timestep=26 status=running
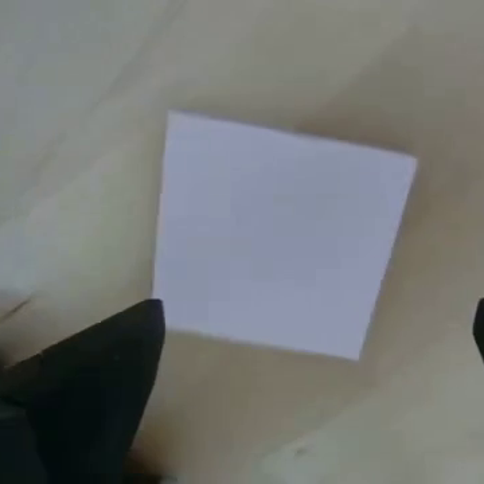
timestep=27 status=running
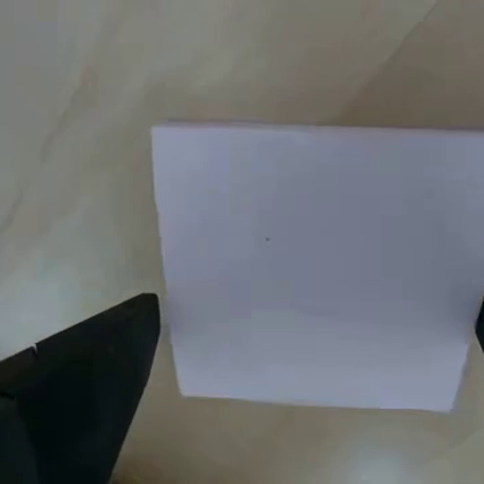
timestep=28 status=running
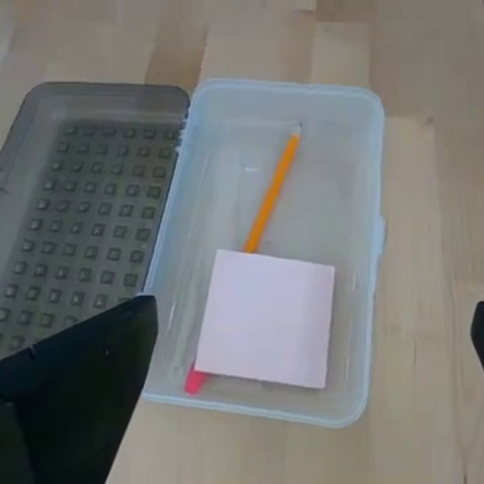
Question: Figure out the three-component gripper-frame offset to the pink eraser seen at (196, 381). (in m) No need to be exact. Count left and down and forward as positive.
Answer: 0.06, 0.11, 0.12

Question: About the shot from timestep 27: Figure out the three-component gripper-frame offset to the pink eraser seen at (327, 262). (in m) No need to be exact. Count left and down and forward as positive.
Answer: 0.00, -0.02, 0.00

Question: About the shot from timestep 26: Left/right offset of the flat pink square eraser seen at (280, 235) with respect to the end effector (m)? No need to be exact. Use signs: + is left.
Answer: 0.01

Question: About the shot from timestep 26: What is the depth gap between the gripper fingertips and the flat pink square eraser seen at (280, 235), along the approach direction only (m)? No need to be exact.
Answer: 0.04

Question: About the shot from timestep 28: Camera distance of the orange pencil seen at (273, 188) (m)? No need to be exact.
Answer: 0.31

